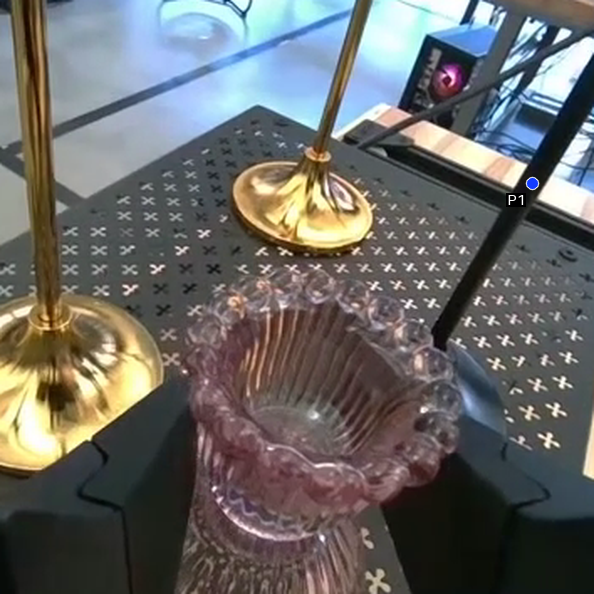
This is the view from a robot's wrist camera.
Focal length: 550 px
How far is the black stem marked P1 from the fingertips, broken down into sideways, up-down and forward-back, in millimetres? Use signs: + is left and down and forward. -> -59, -39, 31
